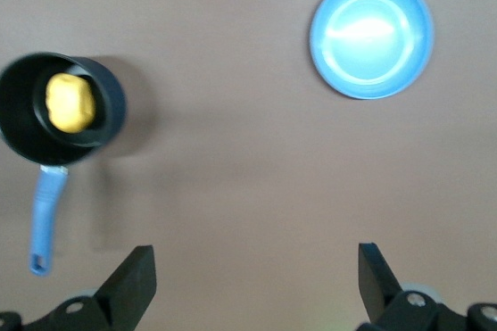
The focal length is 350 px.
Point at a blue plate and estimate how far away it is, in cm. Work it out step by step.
Pixel: (371, 37)
Edges: (310, 37), (433, 37)
Size in pixels = 433 - 310 = 123 px
Actual size ~ 20.2 cm
Distance from the camera = focal length * actual size / size in pixels = 350 * 20.2 / 123 = 57.5 cm
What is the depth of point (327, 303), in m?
0.665
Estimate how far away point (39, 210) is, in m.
0.565
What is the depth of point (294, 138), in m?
0.607
